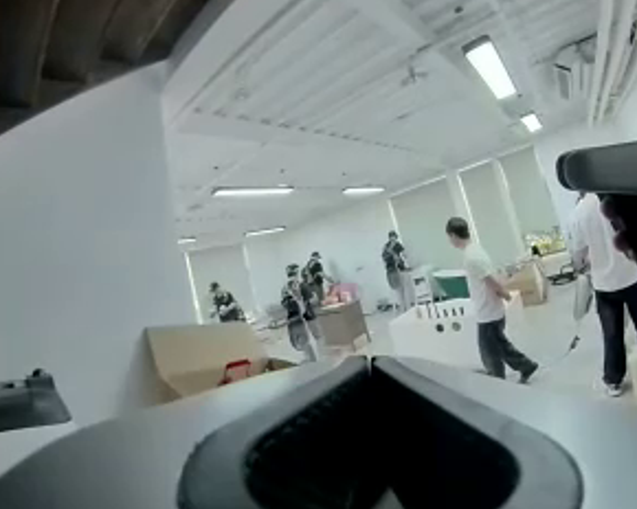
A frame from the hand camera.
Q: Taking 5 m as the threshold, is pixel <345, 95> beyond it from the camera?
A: No.
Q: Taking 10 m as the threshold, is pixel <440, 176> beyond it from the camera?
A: No.
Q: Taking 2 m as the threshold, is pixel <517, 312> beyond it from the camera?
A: Yes.
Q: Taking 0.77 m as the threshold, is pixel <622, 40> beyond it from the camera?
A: Yes.
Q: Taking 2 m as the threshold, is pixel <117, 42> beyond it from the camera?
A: No.
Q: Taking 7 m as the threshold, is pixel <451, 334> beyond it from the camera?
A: No.
